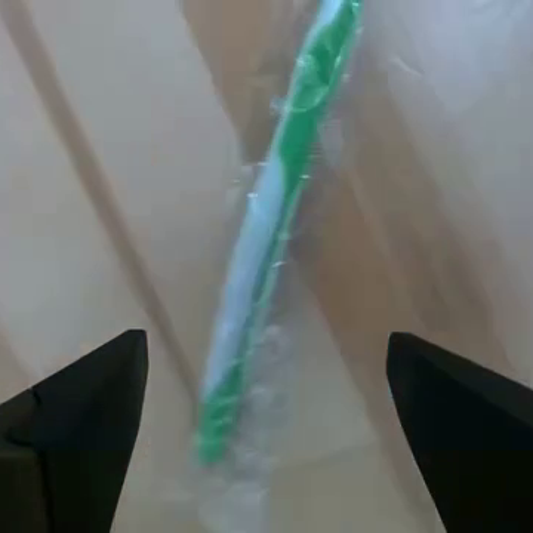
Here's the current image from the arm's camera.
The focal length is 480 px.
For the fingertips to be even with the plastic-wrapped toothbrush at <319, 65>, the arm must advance 20 mm.
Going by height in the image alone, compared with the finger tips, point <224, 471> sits lower.
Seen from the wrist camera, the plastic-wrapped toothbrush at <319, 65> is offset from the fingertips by 11 mm right.
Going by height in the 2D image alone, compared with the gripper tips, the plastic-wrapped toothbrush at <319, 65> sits higher.
